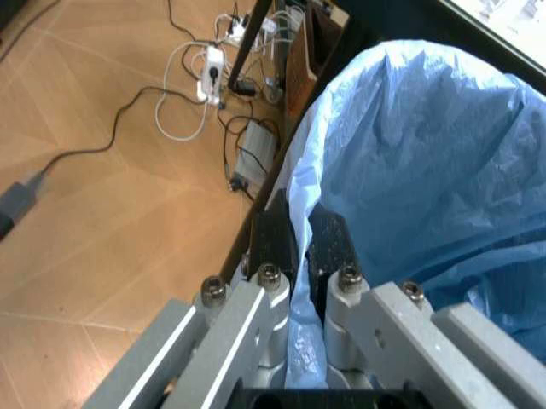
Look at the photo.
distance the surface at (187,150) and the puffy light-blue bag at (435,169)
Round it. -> Approximately 98 centimetres.
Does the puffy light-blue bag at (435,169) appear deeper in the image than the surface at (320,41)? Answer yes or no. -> No
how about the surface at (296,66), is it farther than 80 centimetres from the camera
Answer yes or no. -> Yes
